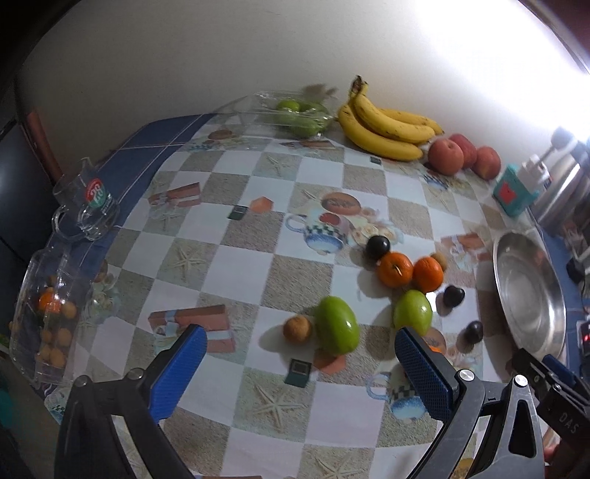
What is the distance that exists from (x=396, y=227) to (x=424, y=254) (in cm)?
5.0

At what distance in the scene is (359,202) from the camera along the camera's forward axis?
11.49 inches

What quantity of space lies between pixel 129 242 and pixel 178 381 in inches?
10.75

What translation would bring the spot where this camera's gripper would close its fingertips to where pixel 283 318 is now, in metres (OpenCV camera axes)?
(-0.015, 0.022, 0.081)

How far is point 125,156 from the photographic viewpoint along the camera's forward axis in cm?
38.0

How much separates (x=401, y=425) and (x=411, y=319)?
105mm

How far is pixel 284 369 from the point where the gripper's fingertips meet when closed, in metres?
0.09

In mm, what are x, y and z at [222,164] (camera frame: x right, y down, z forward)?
(-122, -153, 326)

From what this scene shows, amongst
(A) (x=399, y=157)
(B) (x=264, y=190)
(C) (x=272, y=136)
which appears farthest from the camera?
(C) (x=272, y=136)

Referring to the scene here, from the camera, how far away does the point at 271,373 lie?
184 mm

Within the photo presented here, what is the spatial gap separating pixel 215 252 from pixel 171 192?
0.487 ft

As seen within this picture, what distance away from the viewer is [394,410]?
0.16 meters

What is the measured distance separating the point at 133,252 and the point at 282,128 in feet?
1.12

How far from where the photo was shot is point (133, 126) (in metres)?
0.48

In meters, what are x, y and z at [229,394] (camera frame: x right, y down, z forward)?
(-0.062, 0.122, 0.172)

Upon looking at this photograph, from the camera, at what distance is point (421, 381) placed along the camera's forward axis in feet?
0.25

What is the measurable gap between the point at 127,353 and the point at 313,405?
0.666 feet

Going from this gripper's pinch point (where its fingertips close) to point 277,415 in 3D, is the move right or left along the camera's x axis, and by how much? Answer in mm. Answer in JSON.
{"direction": "left", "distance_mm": 19}

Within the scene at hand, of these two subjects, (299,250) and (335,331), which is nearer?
(335,331)

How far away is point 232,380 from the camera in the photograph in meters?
0.18

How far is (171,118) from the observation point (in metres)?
0.47

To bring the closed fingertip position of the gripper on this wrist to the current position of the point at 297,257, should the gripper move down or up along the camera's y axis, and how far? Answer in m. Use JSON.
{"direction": "up", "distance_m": 0.037}

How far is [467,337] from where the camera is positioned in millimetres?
195

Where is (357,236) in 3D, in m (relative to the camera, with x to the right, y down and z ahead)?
(0.070, -0.027, 0.264)

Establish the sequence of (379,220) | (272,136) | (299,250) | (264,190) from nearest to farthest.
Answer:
(299,250) → (379,220) → (264,190) → (272,136)

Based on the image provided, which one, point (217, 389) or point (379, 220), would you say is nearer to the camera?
point (217, 389)

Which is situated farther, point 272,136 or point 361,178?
point 272,136
